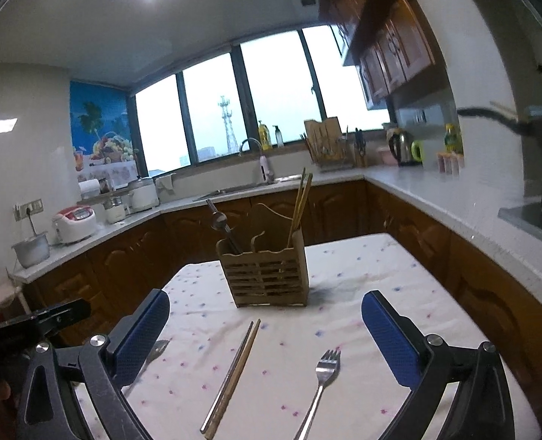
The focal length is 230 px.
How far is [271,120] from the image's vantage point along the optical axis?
68.68 inches

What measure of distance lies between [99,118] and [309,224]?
2018mm

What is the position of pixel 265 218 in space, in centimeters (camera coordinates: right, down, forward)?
(-1.0, -0.3, 40.8)

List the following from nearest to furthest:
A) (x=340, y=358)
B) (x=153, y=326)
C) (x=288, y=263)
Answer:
(x=153, y=326) < (x=340, y=358) < (x=288, y=263)

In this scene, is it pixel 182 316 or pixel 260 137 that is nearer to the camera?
pixel 182 316

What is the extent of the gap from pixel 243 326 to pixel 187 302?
6.47 inches

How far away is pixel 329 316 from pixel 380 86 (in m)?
1.372

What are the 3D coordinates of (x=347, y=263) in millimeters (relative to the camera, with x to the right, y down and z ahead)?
(165, 94, 474)

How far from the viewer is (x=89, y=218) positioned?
986 mm

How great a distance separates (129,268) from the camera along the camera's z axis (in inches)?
43.86

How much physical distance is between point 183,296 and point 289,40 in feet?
6.679

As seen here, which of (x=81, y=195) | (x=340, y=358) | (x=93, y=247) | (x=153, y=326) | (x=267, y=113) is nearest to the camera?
(x=153, y=326)

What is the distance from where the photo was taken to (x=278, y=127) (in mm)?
1702

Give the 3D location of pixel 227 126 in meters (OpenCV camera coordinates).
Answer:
(-0.364, -0.797, 1.838)

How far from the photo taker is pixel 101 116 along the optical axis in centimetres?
154.0

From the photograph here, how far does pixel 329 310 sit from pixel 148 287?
1.257 meters

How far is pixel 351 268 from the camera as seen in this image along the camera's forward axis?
44.9cm

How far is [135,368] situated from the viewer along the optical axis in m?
0.063

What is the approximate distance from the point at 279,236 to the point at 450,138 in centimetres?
103.1

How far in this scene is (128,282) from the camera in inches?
42.76

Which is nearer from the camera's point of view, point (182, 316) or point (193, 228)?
point (182, 316)

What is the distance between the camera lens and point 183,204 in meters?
1.450
